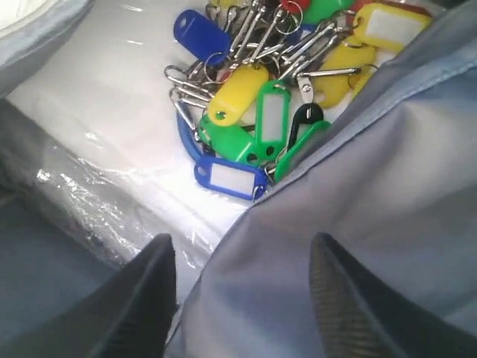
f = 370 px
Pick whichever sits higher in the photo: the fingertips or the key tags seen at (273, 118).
In the photo, the key tags seen at (273, 118) appears higher than the fingertips.
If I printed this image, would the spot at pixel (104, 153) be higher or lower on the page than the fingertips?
In the image, the spot at pixel (104, 153) appears higher than the fingertips.
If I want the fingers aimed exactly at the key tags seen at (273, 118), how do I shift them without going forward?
Approximately 2.0 cm right and 1.9 cm up.
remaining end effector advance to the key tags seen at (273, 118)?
Looks like 11.8 cm.
